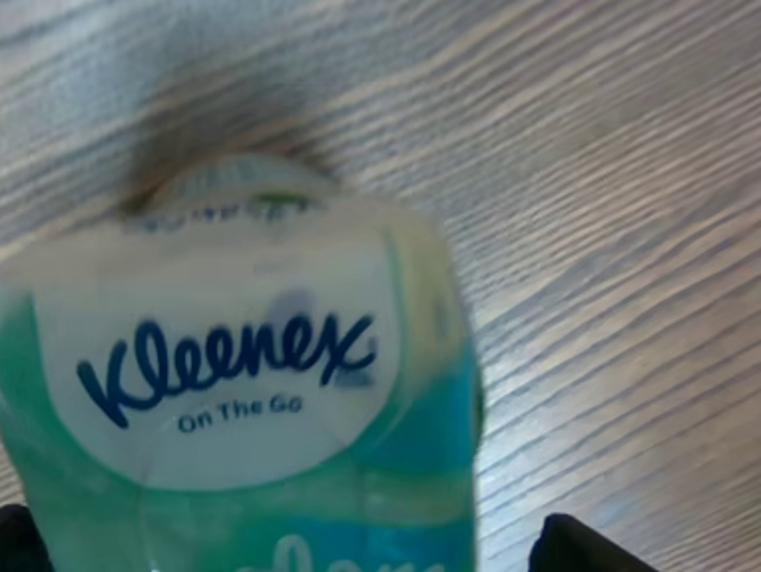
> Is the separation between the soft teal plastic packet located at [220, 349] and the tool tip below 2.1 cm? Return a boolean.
False
